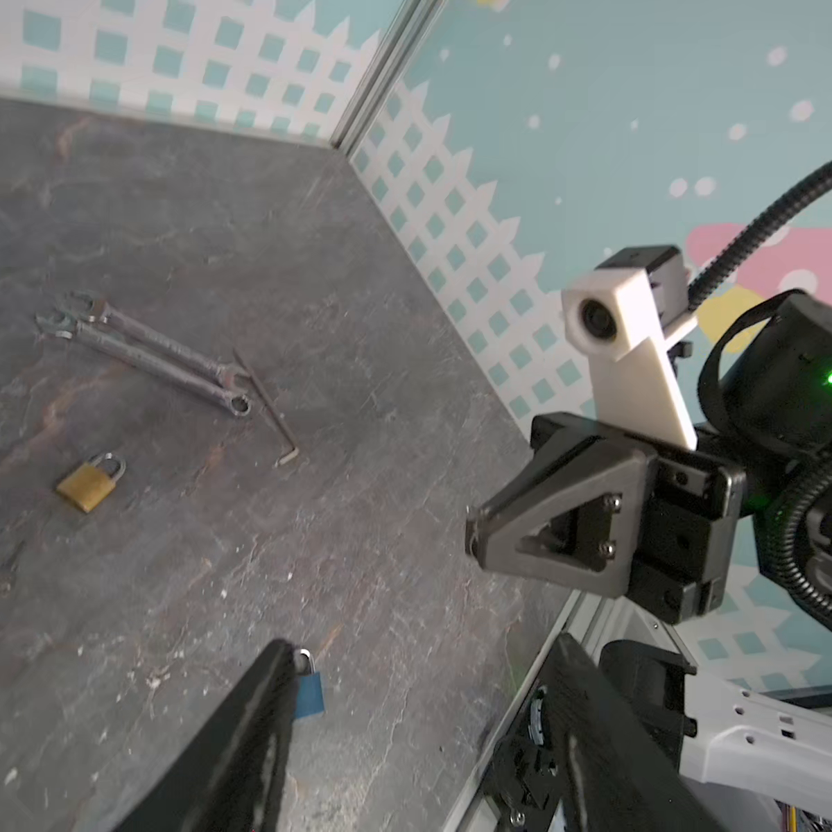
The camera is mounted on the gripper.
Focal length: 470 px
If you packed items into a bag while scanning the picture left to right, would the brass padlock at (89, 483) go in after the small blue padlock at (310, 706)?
no
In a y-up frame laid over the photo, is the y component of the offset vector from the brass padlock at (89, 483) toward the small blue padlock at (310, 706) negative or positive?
negative
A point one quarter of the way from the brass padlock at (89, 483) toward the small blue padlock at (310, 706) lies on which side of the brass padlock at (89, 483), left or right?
right
